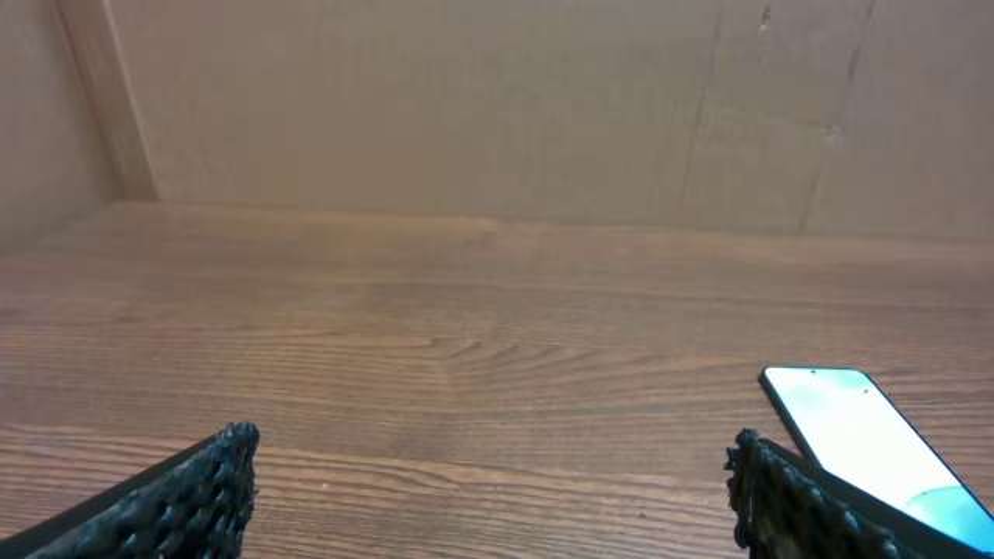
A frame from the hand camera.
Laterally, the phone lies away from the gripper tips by 0.223 m to the right.
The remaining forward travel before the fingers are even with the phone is 0.172 m.
